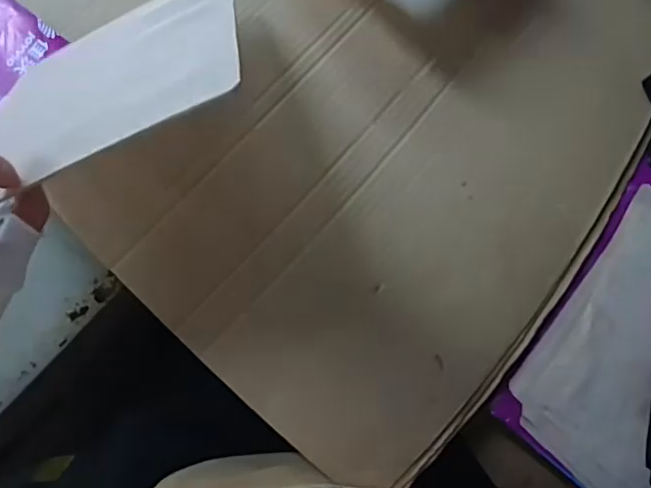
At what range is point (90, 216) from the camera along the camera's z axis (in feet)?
1.44

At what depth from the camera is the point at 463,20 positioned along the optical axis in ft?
1.66

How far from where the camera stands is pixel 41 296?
43.3cm

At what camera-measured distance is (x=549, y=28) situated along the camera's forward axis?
1.713ft

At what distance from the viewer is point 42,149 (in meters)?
0.29

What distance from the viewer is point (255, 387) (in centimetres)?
43.2

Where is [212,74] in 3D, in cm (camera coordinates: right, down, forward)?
(-5.1, -7.8, 27.2)

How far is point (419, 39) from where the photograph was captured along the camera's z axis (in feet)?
1.64

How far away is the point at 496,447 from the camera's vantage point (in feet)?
1.64

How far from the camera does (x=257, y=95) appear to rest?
46.2cm
